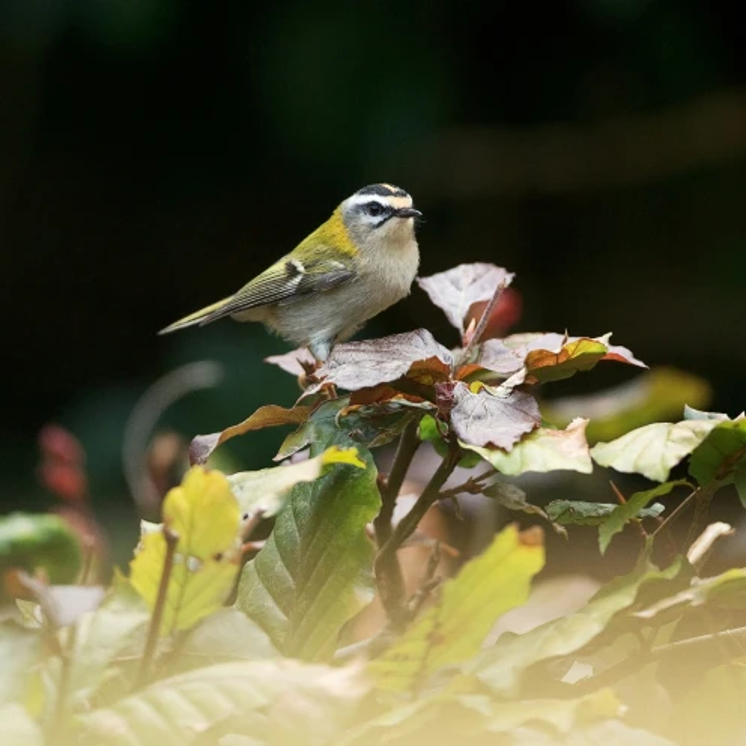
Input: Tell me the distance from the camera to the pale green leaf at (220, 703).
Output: 0.506 meters
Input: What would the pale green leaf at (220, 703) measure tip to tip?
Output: 0.074 meters
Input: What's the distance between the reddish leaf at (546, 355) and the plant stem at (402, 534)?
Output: 0.080 meters
